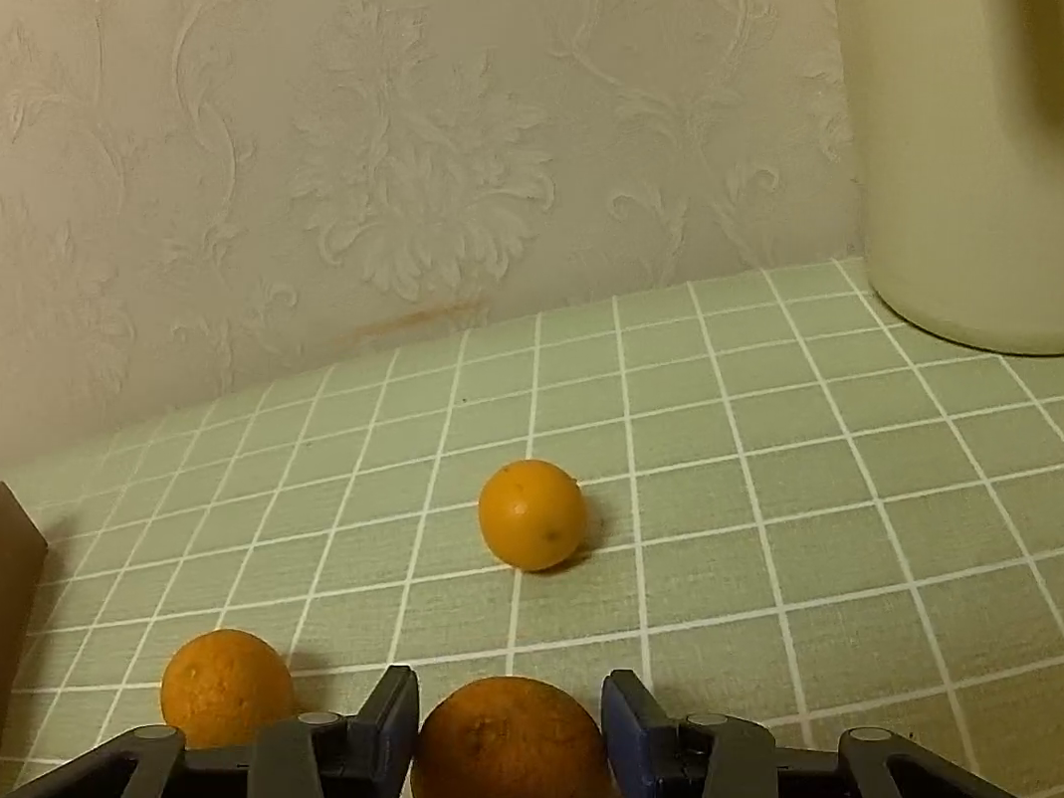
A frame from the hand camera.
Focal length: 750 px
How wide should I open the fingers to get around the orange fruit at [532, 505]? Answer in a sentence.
The width across the orange fruit at [532, 505] works out to 3 cm.

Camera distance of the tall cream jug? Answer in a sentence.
Looking through the camera, the tall cream jug is about 16 cm away.

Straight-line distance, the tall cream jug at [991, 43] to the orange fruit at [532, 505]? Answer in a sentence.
Measured in 3D, the distance from the tall cream jug at [991, 43] to the orange fruit at [532, 505] is 21 cm.

